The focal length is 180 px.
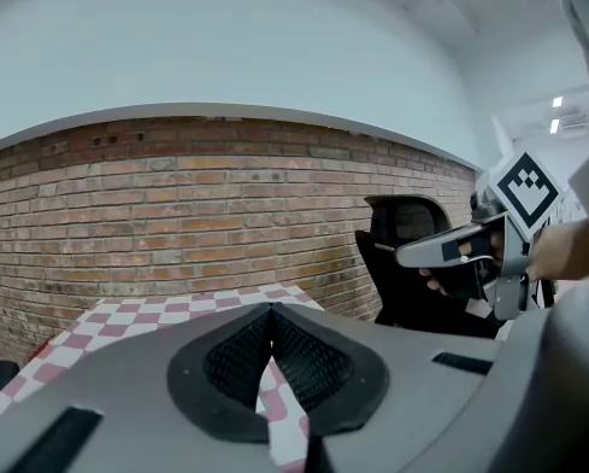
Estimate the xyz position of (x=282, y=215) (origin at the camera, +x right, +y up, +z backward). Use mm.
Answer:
(-49, 86, -740)

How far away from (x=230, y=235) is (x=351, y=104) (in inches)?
29.70

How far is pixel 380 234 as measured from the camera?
579 mm

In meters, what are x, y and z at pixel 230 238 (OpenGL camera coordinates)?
(-0.242, -0.010, -0.666)

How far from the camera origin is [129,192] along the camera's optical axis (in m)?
0.49

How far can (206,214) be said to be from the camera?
61.8 cm

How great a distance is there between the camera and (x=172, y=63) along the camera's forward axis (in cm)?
36.4

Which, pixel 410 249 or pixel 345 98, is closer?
pixel 410 249

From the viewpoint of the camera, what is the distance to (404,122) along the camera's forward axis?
822 mm

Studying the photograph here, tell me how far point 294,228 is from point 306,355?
698mm

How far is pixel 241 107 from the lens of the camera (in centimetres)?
51.0

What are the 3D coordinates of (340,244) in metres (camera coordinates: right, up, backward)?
(0.220, -0.039, -0.878)

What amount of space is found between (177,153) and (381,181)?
1.01m

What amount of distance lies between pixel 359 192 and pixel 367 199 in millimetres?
278

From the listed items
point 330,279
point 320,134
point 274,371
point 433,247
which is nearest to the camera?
point 433,247

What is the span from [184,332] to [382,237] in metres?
0.60

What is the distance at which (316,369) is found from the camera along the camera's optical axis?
0.07 meters

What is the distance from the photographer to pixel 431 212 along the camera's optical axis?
0.47 meters

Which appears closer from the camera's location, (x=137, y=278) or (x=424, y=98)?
(x=137, y=278)

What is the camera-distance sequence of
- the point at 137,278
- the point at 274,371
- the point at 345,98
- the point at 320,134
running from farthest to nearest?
the point at 320,134 > the point at 345,98 > the point at 137,278 > the point at 274,371

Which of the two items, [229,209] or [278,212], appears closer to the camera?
[229,209]

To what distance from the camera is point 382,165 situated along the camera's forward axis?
95.2 cm

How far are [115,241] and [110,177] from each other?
0.796 ft
